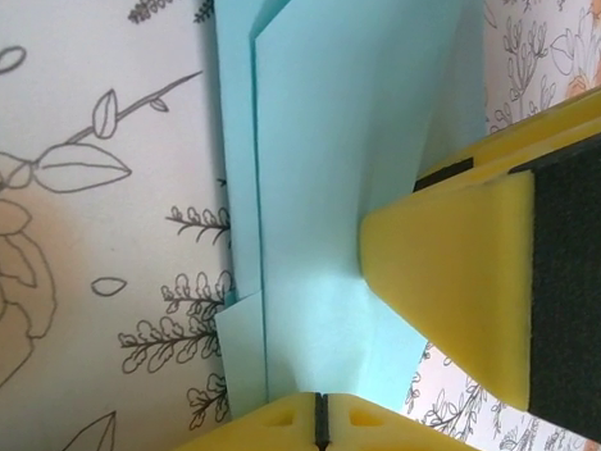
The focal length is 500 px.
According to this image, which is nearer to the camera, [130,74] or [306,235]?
[130,74]

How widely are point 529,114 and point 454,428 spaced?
0.11m

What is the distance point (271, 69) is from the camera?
0.264 feet

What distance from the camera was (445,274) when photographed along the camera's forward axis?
78 millimetres

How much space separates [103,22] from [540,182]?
6.0 cm

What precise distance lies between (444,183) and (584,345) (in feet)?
0.11

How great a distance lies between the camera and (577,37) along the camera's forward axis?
19.5cm

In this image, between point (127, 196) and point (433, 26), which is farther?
point (433, 26)

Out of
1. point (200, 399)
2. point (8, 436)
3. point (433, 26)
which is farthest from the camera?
point (433, 26)

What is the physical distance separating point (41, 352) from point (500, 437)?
6.61 inches

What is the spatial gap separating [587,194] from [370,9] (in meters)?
0.05

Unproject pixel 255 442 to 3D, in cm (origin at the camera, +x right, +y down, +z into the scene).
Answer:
(-0.7, 3.2, 7.2)

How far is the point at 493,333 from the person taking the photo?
0.236 ft

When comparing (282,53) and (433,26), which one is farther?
(433,26)

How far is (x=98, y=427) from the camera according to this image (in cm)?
6.9

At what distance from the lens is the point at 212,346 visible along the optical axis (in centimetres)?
8.2

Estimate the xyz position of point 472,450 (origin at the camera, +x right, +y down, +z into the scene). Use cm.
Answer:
(2.4, 3.2, 6.9)

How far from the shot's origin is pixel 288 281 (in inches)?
3.49

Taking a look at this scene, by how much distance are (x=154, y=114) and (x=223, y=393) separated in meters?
0.05

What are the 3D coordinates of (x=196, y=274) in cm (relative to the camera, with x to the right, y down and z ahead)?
(-1.6, 0.8, 7.8)

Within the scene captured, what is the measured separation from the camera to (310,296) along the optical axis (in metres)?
0.09

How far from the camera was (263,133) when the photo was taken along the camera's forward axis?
0.08 m

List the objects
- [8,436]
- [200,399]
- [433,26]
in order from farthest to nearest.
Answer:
[433,26] → [200,399] → [8,436]
